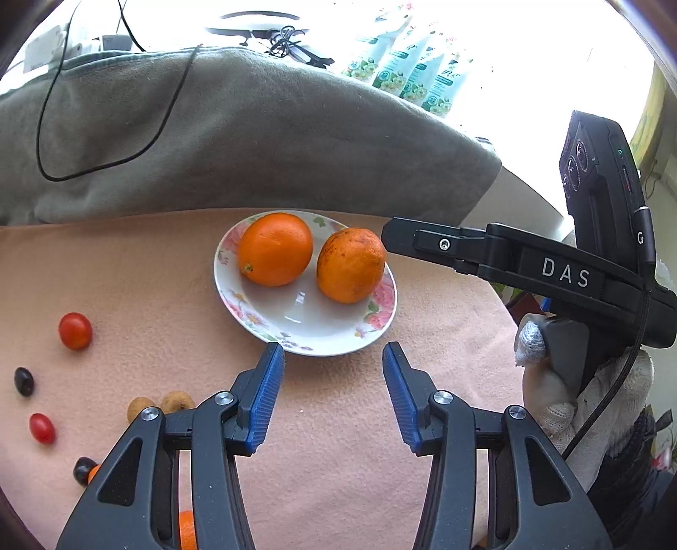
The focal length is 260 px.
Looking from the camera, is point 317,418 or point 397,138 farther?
point 397,138

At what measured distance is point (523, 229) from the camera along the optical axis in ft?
1.96

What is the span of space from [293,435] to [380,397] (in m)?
0.08

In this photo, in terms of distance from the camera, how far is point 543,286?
0.07 meters

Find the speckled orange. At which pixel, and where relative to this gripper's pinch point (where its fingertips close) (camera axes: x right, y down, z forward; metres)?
(350,266), offset (0.015, -0.047, 0.089)

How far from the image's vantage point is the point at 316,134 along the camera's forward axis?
24.3 centimetres

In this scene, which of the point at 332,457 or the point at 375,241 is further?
the point at 375,241

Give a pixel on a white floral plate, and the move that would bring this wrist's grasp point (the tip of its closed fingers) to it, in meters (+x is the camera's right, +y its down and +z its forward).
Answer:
(295, 334), offset (-0.030, 0.008, 0.075)

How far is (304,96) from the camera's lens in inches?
8.02

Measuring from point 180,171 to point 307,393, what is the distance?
23.2 centimetres

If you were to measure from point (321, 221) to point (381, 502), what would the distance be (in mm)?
290

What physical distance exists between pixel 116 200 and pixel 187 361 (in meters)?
0.18

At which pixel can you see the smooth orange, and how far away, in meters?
[275, 249], 0.207 meters

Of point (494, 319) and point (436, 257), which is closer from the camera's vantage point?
point (436, 257)

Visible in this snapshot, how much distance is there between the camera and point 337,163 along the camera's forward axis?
0.932ft

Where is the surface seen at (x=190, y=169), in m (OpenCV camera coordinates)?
(-0.139, -0.108, 0.208)

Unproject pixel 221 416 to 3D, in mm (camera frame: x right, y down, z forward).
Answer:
(-35, 42, 67)

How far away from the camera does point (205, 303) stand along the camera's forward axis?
0.21 meters

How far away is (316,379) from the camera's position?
0.20 metres

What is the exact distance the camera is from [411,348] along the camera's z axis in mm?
255
